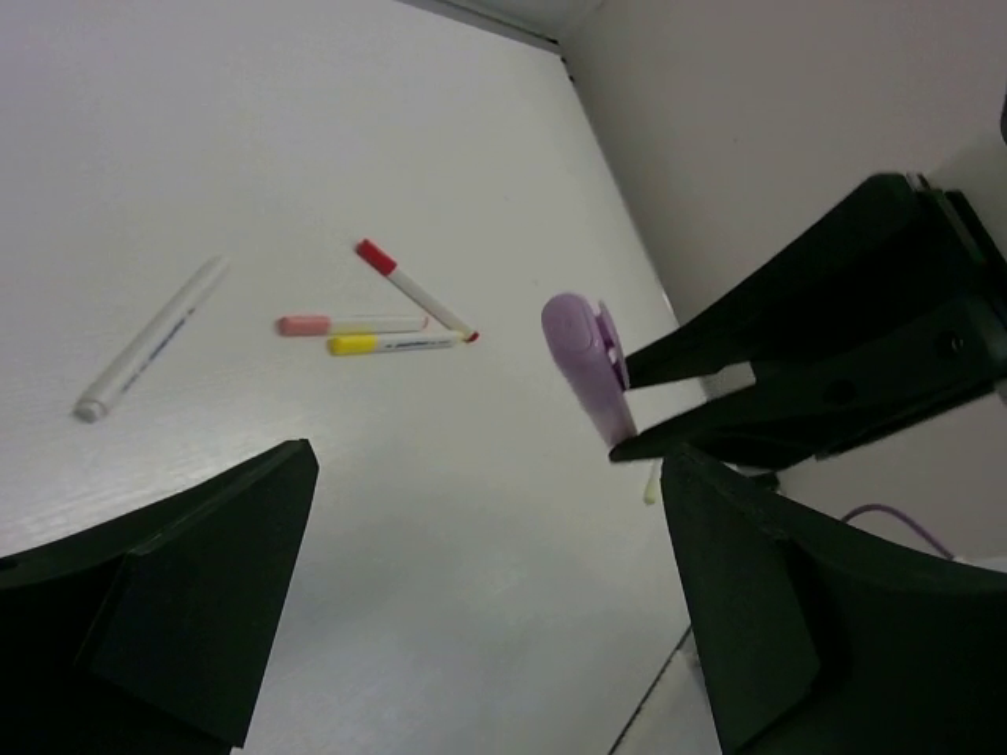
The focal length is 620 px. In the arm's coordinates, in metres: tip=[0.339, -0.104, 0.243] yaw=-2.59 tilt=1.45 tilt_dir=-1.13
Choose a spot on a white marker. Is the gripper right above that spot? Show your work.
White marker: at (148, 345)
Where the gripper would land: (164, 601)
Offset right in the image ≈ -0.043 m
Offset up in the image ≈ 0.124 m
Image right, in the arm's axes = (cos(yaw), sin(yaw)) = (cos(-2.59), sin(-2.59)) = (-0.852, -0.524)
Image up, in the arm's axes = (-sin(yaw), cos(yaw)) = (0.524, -0.852)
Move = offset right × image right + offset up × image up = -0.043 × (-0.852, -0.524) + 0.124 × (0.524, -0.852) = (0.102, -0.083) m
Goal = tip + move = (0.339, -0.104) + (0.102, -0.083) = (0.441, -0.187) m
Distance to move = √(0.102² + (-0.083)²) = 0.132 m
Lined up (within 0.02 m)? 0.132 ≥ 0.02, so no
